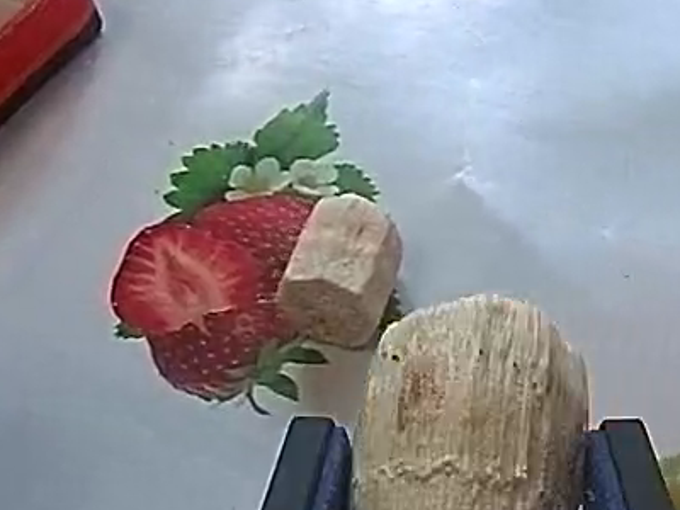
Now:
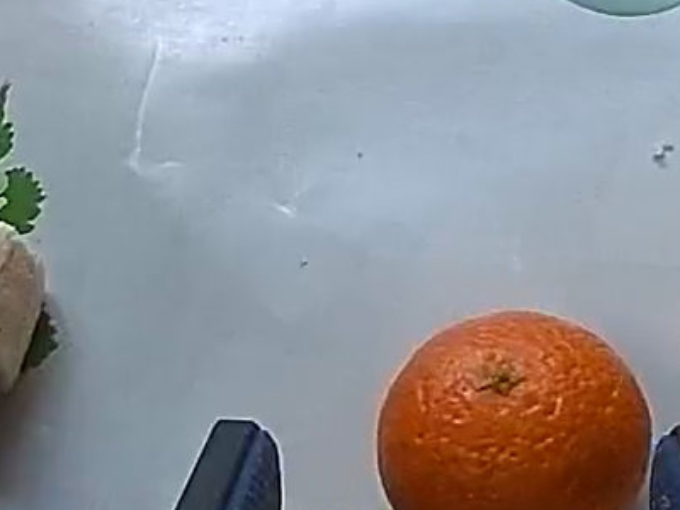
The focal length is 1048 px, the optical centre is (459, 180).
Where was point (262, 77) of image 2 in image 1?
[574, 127]
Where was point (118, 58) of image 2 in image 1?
[435, 89]
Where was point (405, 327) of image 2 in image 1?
out of view
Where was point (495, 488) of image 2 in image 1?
out of view
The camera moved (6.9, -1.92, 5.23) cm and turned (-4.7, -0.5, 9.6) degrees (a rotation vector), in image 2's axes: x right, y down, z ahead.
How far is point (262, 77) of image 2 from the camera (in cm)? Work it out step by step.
Match in image 1: (574, 127)
Lens distortion: small
Corrected for the turn = (574, 127) rotated by (4.7, 0.5, -9.6) degrees = (566, 21)
Disparity in x = 566 - 262 = 304 px
Pixels from centre = 566 - 459 = 107 px
Depth = (focal length * move right - pixels from centre * move ahead) / disparity = (1048 * 6.9 - 107 * 5.23) / 304 = (7231.2 - 559.61) / 304 = 6671.59 / 304 = 21.9 cm
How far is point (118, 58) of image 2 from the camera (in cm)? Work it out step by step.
Match in image 1: (435, 89)
Lens distortion: too large to triangulate
Depth ~ 23.2 cm
